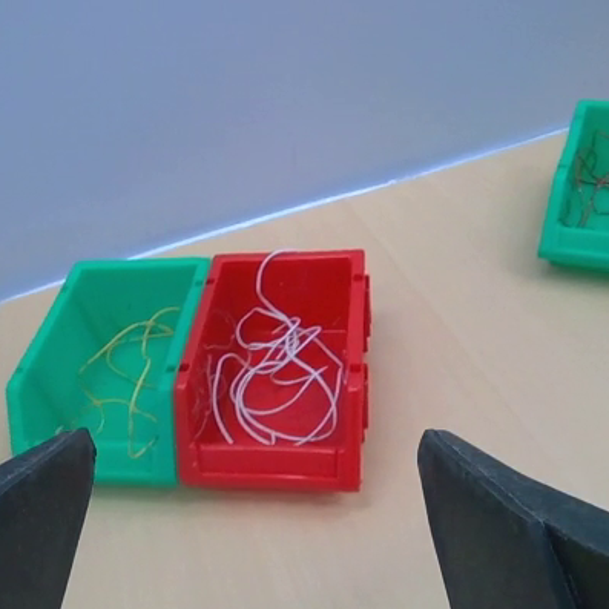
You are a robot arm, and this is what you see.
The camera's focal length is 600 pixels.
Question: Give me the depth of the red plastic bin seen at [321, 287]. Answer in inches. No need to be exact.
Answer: 19 inches

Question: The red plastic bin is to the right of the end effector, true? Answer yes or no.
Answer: Yes

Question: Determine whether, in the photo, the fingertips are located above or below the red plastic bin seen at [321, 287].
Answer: Below

